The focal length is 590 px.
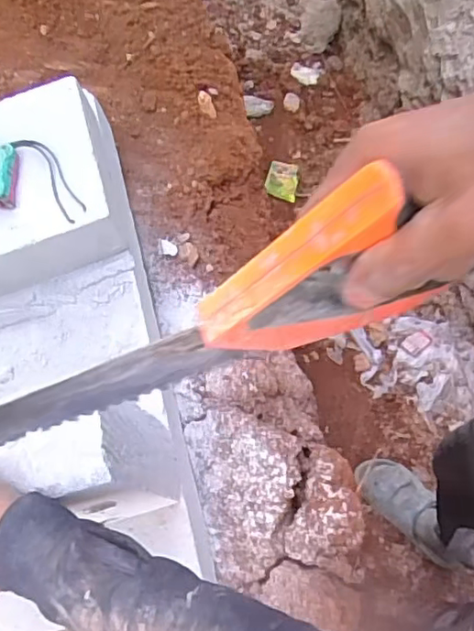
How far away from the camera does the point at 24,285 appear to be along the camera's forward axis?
0.630 m

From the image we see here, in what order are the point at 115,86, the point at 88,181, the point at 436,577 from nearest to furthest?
the point at 88,181 < the point at 115,86 < the point at 436,577

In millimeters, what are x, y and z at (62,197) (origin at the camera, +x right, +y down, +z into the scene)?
(-179, -121, 586)

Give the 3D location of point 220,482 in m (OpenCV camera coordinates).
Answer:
(-0.020, 0.172, 0.616)

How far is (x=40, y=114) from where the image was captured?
0.626 meters

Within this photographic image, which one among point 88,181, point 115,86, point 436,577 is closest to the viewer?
point 88,181

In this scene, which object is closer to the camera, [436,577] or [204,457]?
[204,457]

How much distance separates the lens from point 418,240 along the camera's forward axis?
0.228 m

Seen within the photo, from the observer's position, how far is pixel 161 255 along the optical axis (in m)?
0.753

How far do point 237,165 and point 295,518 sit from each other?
50.8 cm

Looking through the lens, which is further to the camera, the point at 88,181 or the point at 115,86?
the point at 115,86

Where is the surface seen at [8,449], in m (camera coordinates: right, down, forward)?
(-0.146, 0.084, 0.368)

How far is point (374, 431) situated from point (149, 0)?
1016 mm

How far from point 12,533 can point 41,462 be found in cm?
5.0

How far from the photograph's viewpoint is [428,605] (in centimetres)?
122.1

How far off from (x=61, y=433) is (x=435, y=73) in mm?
1190

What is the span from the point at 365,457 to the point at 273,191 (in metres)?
0.721

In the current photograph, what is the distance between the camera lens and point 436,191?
226mm

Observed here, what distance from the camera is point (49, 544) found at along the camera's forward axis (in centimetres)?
31.3

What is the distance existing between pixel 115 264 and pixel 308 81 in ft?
4.369

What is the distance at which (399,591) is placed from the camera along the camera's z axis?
4.019 feet

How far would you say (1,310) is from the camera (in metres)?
0.626

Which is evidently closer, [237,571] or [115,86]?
[237,571]
